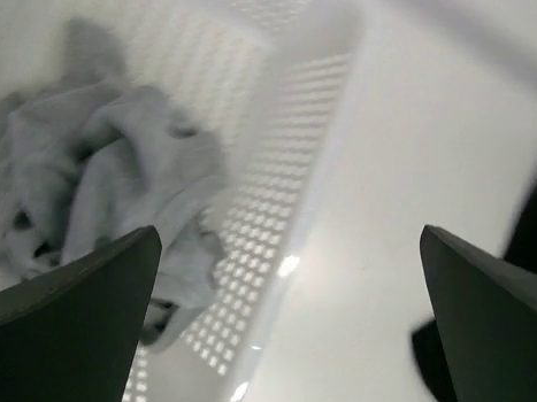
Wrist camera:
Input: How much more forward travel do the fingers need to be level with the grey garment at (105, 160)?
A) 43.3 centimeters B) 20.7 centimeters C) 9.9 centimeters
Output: C) 9.9 centimeters
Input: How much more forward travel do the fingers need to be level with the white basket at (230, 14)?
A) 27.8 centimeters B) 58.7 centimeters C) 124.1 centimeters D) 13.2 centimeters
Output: A) 27.8 centimeters
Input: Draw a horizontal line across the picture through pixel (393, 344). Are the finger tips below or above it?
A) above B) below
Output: A) above
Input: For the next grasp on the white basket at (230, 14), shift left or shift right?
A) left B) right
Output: A) left
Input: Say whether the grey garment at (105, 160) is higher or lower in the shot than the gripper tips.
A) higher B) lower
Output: A) higher
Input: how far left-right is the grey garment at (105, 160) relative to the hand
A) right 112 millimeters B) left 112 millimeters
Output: B) left 112 millimeters
